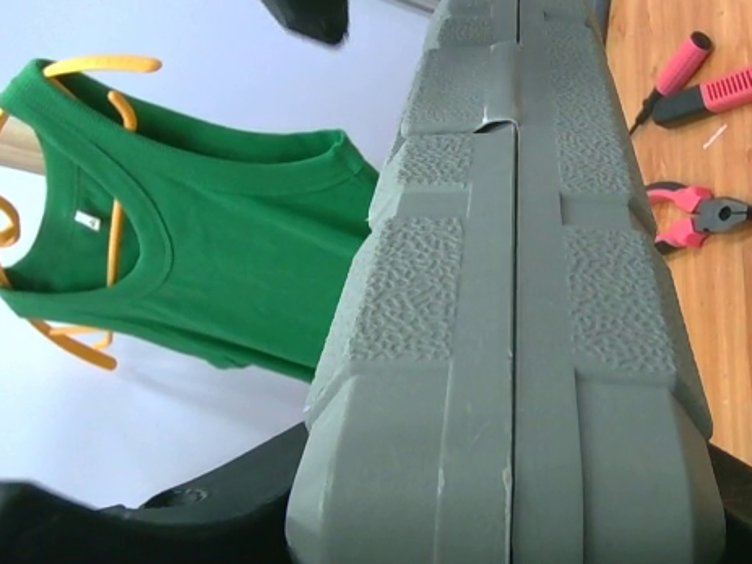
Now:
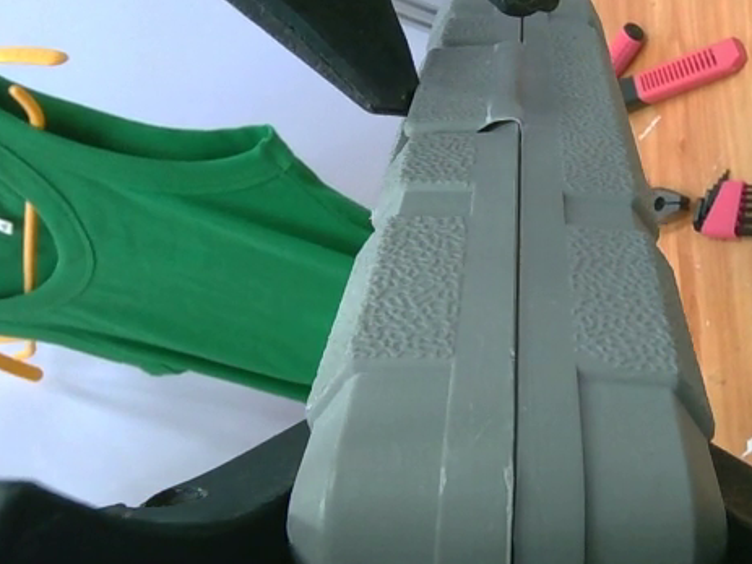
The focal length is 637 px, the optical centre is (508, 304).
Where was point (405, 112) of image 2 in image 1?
moved
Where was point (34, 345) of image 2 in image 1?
[111, 336]
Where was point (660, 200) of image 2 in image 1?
[726, 210]
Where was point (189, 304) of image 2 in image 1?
[257, 301]
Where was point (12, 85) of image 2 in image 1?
[110, 90]
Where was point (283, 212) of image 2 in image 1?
[352, 214]
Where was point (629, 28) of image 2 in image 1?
[696, 37]
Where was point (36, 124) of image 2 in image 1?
[129, 127]
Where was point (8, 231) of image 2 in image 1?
[96, 227]
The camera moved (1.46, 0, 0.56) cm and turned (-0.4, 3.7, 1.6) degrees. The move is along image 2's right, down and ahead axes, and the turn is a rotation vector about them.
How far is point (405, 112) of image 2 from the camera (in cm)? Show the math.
In image 1: it moved, so can't triangulate
Depth by eye ≈ 12.1 cm
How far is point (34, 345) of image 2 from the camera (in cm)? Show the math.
In image 1: (111, 336)
Lens distortion: too large to triangulate
Depth by eye ≈ 60.6 cm
